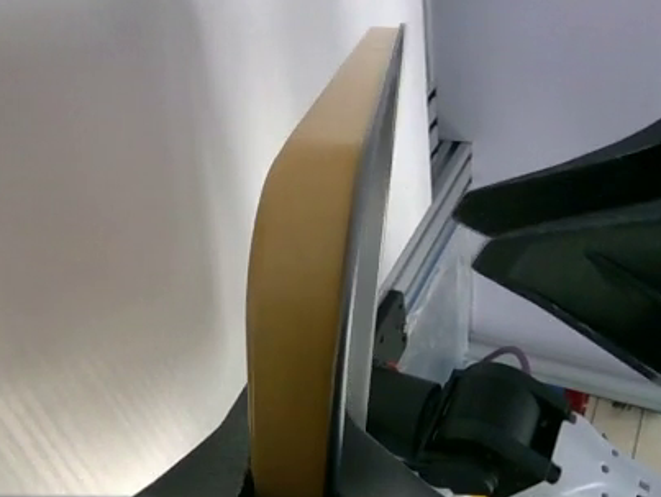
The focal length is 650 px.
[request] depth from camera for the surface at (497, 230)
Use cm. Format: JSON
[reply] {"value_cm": 25.8}
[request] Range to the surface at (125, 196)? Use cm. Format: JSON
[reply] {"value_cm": 25.1}
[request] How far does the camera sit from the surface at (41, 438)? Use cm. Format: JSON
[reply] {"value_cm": 23.0}
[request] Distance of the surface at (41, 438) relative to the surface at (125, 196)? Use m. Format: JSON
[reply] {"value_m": 0.097}
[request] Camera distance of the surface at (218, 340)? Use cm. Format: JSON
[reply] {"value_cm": 32.7}
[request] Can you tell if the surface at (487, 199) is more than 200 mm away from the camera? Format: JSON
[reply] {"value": true}
